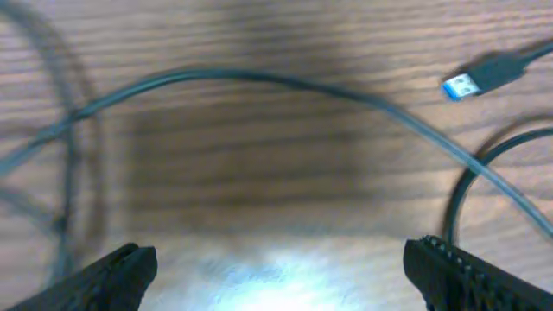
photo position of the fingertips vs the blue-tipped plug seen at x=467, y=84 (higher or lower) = Lower
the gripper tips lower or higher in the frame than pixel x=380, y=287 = Higher
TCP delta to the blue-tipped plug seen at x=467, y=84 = Right by 3.9 inches; up by 1.7 inches; forward by 3.0 inches
